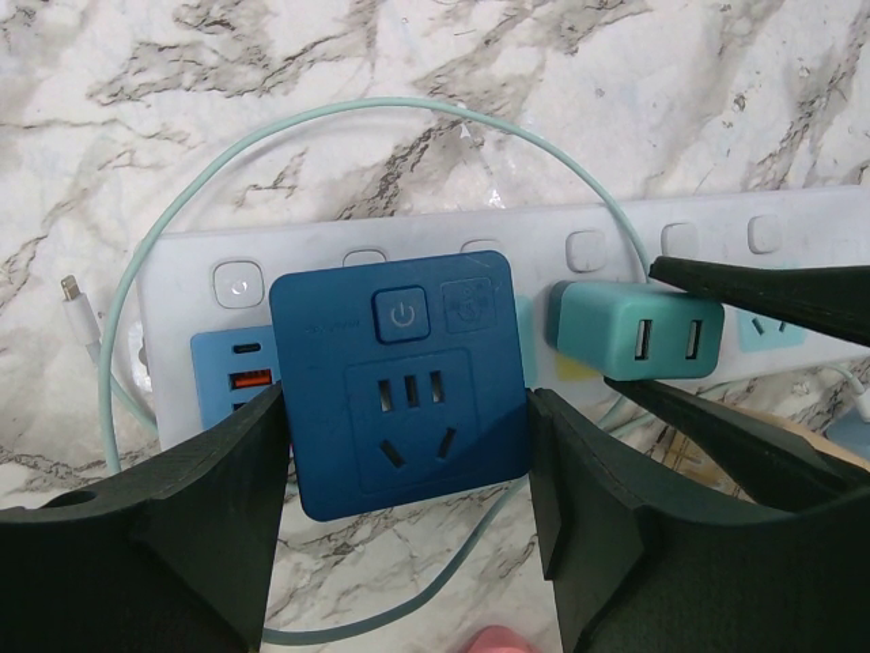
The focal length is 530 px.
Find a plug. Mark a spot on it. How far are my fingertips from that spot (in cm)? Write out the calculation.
Where the fingertips would meet: pixel (415, 400), depth ≈ 14.9 cm
Plug: pixel (632, 331), depth ≈ 15.6 cm
Ahead = object depth − fingertip depth = 15.6 − 14.9 = 0.7 cm
Right of the fingertips ≈ 6.3 cm
Down from the fingertips ≈ -1.9 cm
Straight-line distance = √(ahead² + right² + down²) = √(0.7² + 6.3² + (-1.9)²) = 6.6 cm
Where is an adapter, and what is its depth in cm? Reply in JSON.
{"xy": [397, 381], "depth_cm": 12.7}
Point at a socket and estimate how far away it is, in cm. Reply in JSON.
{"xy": [829, 218], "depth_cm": 22.8}
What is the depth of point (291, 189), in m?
0.204
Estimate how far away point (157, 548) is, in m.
0.070
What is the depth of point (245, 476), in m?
0.103
